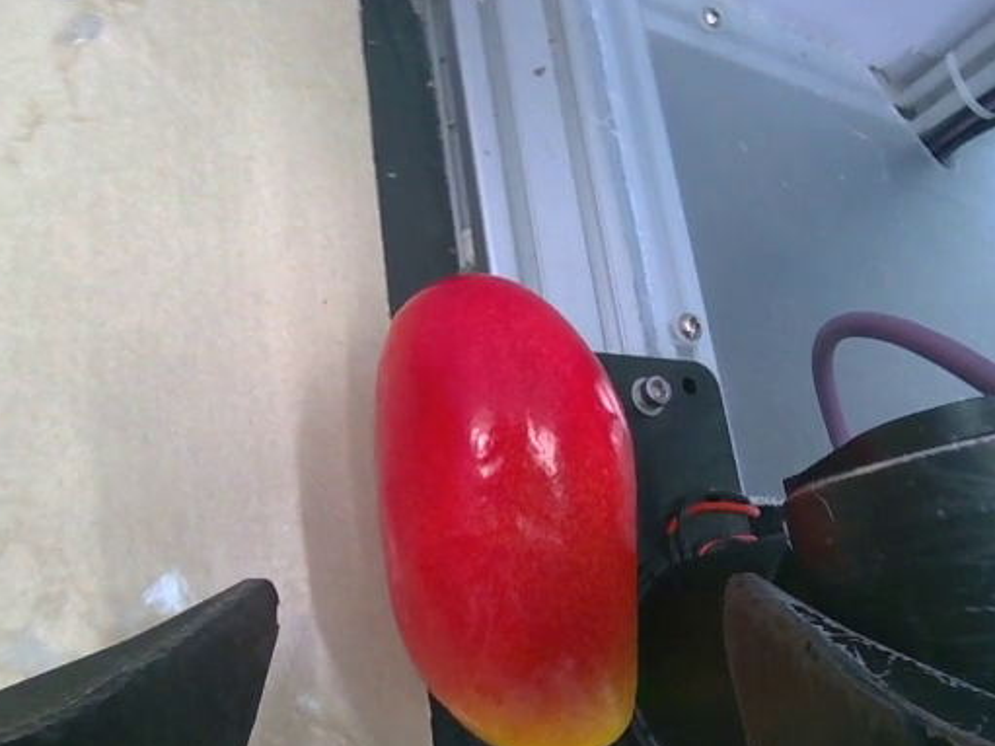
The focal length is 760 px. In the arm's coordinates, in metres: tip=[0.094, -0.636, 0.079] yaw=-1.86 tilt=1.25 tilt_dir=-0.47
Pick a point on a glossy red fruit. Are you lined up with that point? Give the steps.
Glossy red fruit: pixel (505, 448)
Spot straight below the gripper: (470, 605)
Gap right in the image ≈ 0.000 m
Gap up in the image ≈ 0.030 m
Image right, in the arm's axes = (cos(yaw), sin(yaw)) = (cos(-1.86), sin(-1.86)) = (-0.285, -0.958)
Image up, in the arm's axes = (-sin(yaw), cos(yaw)) = (0.958, -0.285)
Move = gap right · image right + gap up · image up = 0.000 · (-0.285, -0.958) + 0.030 · (0.958, -0.285) = (0.029, -0.009) m
Target = tip + move = (0.094, -0.636) + (0.029, -0.009) = (0.123, -0.645) m
Length of the move = √(0.029² + (-0.009)²) = 0.030 m
Lined up (within 0.02 m)? 0.030 ≥ 0.02, so no
